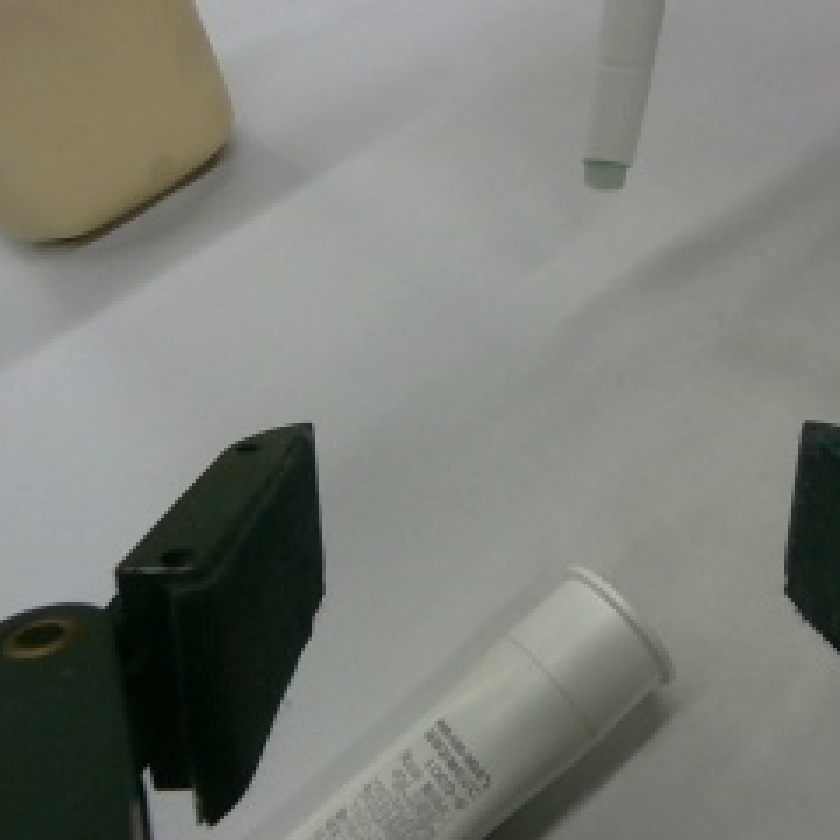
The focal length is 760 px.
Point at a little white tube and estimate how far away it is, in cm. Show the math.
Pixel: (572, 666)
Edge pixels: (438, 700), (526, 795)
Size in the image = sqrt((526 - 438)**2 + (795 - 700)**2) = 129 px
Real size ~ 2.1 cm
Depth = focal length * real size / size in the image = 760 * 2.1 / 129 = 12.4 cm
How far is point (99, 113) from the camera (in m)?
0.213
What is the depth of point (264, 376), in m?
0.201
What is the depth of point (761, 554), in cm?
16.0
